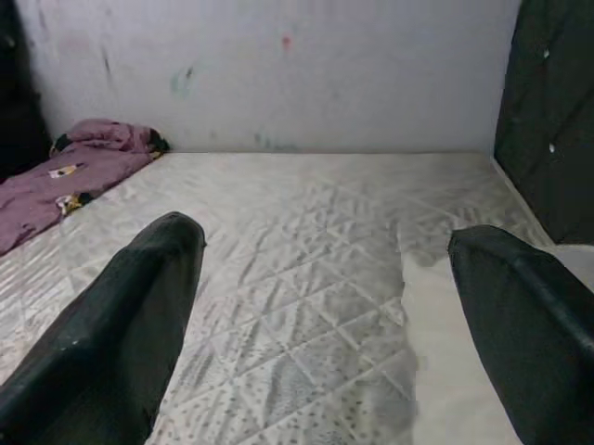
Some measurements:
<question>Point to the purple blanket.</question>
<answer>(x=65, y=181)</answer>
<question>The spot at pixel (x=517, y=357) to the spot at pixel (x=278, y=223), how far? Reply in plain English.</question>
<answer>The straight-line distance between the spot at pixel (x=517, y=357) and the spot at pixel (x=278, y=223) is 92.6 cm.</answer>
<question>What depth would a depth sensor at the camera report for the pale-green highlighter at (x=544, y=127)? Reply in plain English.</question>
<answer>I don't see any pale-green highlighter in this image.</answer>
